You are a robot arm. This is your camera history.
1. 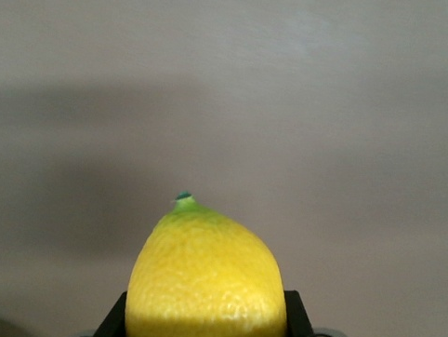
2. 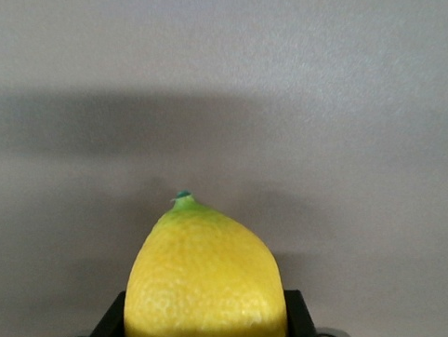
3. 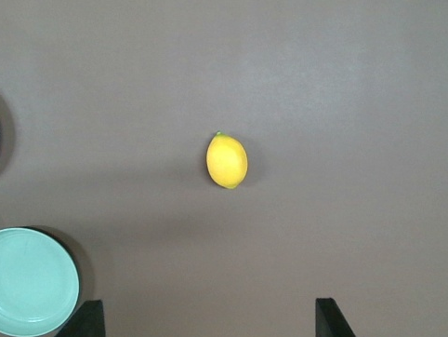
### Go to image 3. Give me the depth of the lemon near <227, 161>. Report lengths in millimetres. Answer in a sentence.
The distance between the lens and the lemon near <227, 161> is 556 millimetres.

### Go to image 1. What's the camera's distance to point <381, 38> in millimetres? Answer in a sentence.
Point <381, 38> has a depth from the camera of 297 millimetres.

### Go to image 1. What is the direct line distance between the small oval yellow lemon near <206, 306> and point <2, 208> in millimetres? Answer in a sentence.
The estimated distance from point <2, 208> to the small oval yellow lemon near <206, 306> is 261 millimetres.

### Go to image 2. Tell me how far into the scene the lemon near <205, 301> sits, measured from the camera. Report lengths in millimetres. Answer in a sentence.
The image puts the lemon near <205, 301> at a depth of 117 millimetres.

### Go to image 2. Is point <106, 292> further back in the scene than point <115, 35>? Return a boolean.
True

